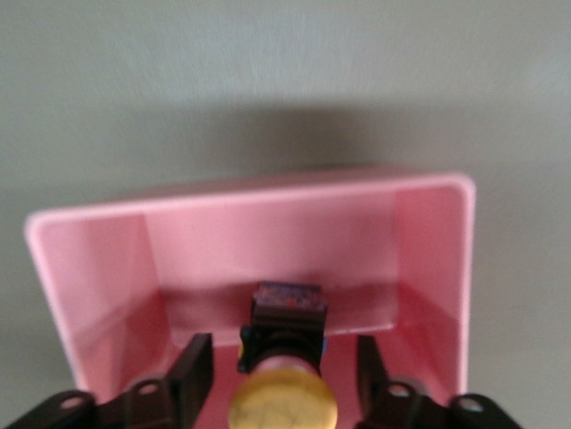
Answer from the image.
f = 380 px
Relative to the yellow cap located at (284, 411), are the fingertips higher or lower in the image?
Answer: In the image, the fingertips appear higher than the yellow cap located at (284, 411).
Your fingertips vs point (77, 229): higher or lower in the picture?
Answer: In the picture, the fingertips appear lower than point (77, 229).
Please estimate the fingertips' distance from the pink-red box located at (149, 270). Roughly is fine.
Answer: 8 cm in a straight line.
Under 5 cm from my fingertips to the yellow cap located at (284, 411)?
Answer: Yes
